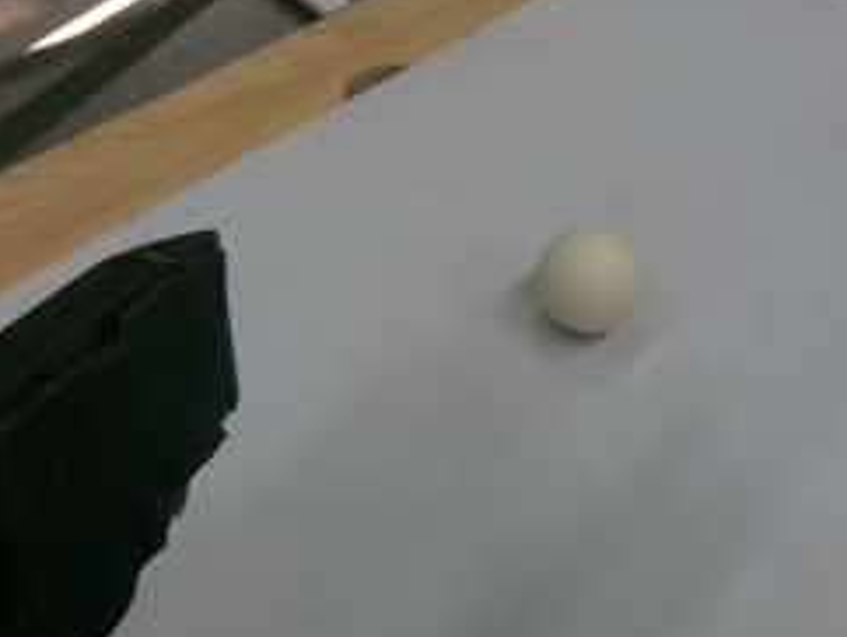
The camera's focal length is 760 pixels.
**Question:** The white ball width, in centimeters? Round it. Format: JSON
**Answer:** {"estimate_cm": 4}

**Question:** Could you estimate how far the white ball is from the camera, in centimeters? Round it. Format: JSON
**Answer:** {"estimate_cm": 27}

